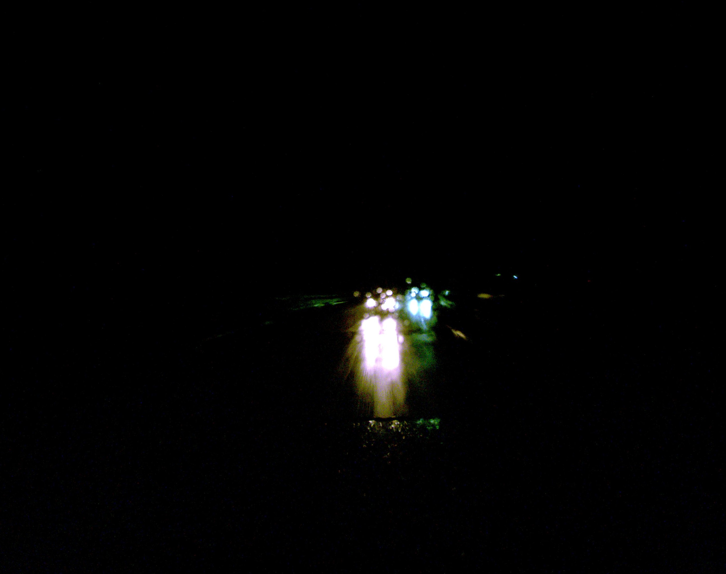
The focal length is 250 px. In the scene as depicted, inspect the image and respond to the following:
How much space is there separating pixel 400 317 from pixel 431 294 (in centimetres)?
2146

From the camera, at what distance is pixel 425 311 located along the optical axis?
1684 cm

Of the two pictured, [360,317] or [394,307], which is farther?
[394,307]

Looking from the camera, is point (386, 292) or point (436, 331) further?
point (386, 292)

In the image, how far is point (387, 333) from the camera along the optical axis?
958 cm

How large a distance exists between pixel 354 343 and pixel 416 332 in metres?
3.03

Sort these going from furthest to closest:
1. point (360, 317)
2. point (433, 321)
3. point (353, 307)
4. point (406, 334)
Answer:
point (353, 307) → point (360, 317) → point (433, 321) → point (406, 334)

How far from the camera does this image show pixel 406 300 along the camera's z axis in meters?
27.1

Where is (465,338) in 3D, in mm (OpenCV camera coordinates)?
(3145, 1515, 7909)

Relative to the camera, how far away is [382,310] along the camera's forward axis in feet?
57.4

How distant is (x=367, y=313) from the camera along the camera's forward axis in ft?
51.1

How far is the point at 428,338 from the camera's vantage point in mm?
8508

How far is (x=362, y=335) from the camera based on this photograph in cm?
915

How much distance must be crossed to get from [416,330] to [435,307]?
9.55m

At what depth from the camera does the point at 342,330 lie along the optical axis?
33.6 ft

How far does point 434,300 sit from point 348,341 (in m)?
18.9

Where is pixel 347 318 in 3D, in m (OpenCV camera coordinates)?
(-0.97, 1.62, 14.57)

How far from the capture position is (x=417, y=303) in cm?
2298

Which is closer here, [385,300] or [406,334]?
[406,334]

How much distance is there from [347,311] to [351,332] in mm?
8988

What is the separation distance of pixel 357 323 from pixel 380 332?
8.65 ft

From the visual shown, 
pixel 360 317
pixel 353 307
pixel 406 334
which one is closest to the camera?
pixel 406 334

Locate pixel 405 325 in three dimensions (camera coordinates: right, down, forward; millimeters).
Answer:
(1818, 1579, 11386)
